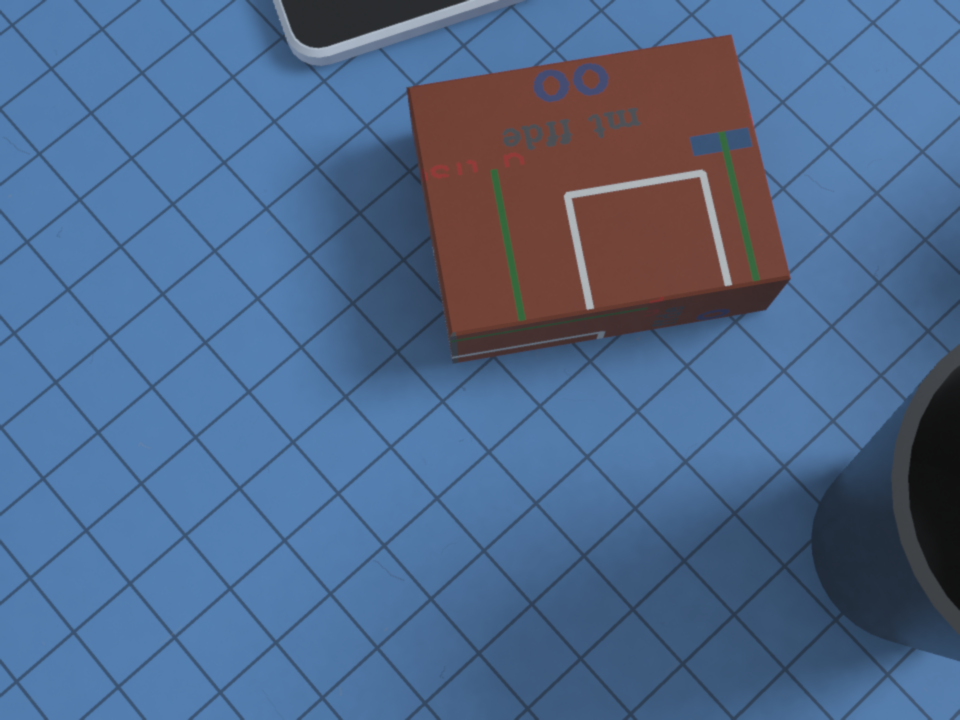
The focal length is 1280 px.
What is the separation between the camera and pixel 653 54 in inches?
12.99

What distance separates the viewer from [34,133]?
35.8 centimetres

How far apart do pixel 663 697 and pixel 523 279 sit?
0.111 m

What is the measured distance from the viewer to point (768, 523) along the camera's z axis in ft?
1.089

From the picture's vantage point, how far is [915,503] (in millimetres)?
329

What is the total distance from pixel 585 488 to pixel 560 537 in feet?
0.047

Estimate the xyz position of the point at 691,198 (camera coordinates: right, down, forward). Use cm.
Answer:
(5.3, -4.1, 32.1)

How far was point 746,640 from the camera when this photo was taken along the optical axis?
0.325m

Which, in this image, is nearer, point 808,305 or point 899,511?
point 899,511

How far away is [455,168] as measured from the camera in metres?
0.323

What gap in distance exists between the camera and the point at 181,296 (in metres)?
0.347

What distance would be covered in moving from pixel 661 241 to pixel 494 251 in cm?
4.2

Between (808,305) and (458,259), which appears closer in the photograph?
(458,259)

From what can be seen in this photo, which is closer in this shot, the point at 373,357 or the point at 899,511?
the point at 899,511

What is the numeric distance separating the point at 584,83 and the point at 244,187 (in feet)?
0.323

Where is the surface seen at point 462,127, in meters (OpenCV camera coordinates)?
(-0.004, -0.059, 0.325)

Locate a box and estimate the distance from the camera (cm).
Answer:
(595,198), 32.1 cm

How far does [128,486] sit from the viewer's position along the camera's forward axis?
13.17 inches
